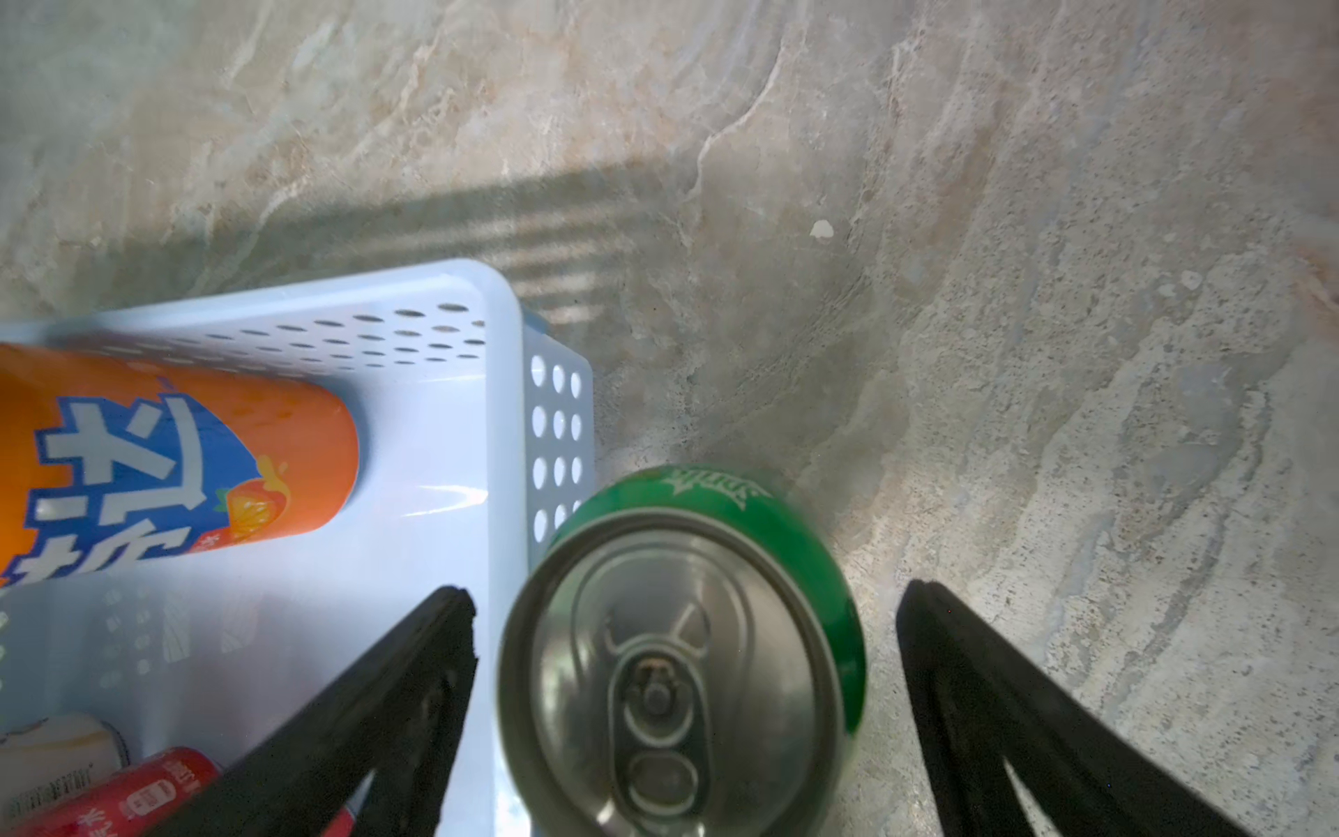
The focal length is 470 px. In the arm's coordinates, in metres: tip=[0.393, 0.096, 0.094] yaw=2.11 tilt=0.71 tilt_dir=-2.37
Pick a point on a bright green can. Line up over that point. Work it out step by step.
Bright green can: pixel (681, 675)
Going straight down, the gripper lands at: (680, 682)
Error right in the picture ≈ 0.005 m
Error up in the picture ≈ 0.008 m
Picture right, in the arm's axes = (cos(yaw), sin(yaw)) = (cos(2.11), sin(2.11)) = (-0.513, 0.858)
Picture up, in the arm's axes = (-sin(yaw), cos(yaw)) = (-0.858, -0.513)
Move = error right × picture right + error up × picture up = 0.005 × (-0.513, 0.858) + 0.008 × (-0.858, -0.513) = (-0.009, 0.000) m
Target = tip + move = (0.393, 0.096) + (-0.009, 0.000) = (0.384, 0.096) m
Distance to move = √((-0.009)² + 0.000²) = 0.009 m
Lined up already (within 0.02 m)? 0.009 < 0.02, so yes
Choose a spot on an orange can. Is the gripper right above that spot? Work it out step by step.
Orange can: pixel (155, 460)
Going straight down, the gripper lands at: (680, 682)
Error right in the picture ≈ -0.166 m
Error up in the picture ≈ 0.046 m
Picture right, in the arm's axes = (cos(yaw), sin(yaw)) = (cos(2.11), sin(2.11)) = (-0.513, 0.858)
Picture up, in the arm's axes = (-sin(yaw), cos(yaw)) = (-0.858, -0.513)
Move = error right × picture right + error up × picture up = -0.166 × (-0.513, 0.858) + 0.046 × (-0.858, -0.513) = (0.046, -0.166) m
Target = tip + move = (0.393, 0.096) + (0.046, -0.166) = (0.439, -0.070) m
Distance to move = √(0.046² + (-0.166)²) = 0.172 m
Lined up (within 0.02 m)? 0.172 ≥ 0.02, so no
